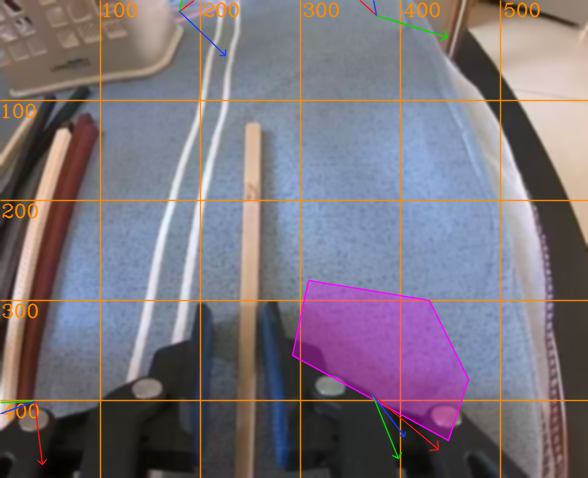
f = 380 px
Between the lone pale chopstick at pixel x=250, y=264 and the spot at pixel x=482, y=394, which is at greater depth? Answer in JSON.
{"result": "lone pale chopstick at pixel x=250, y=264"}
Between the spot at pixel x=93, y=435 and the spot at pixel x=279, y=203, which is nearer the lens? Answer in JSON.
{"result": "spot at pixel x=93, y=435"}
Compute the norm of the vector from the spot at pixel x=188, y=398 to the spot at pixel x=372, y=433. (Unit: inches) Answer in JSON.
{"result_in": 1.6}
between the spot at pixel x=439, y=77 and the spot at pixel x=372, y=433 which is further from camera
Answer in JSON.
{"result": "spot at pixel x=439, y=77"}
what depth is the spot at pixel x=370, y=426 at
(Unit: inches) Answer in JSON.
{"result_in": 2.7}
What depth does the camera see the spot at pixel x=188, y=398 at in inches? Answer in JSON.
{"result_in": 3.0}
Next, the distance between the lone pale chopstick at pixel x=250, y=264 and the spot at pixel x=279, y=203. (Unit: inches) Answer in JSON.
{"result_in": 1.2}
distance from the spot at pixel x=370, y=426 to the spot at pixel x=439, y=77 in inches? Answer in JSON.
{"result_in": 7.0}
